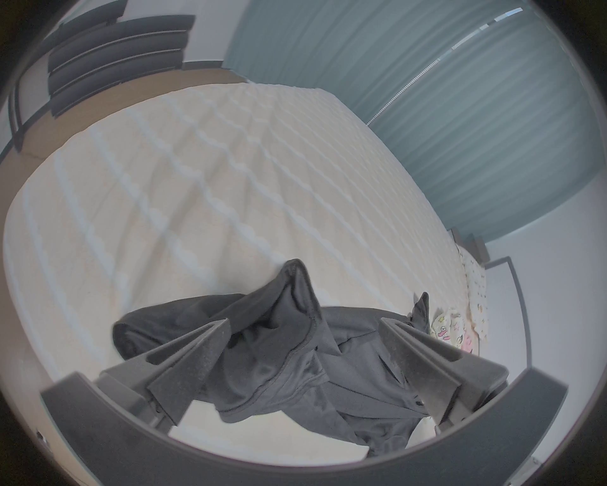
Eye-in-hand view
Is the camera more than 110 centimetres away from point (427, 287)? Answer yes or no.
no
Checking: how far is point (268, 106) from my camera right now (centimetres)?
about 36.8 centimetres
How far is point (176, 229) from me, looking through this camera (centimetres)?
about 16.1 centimetres
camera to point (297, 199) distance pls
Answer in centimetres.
about 28.1 centimetres
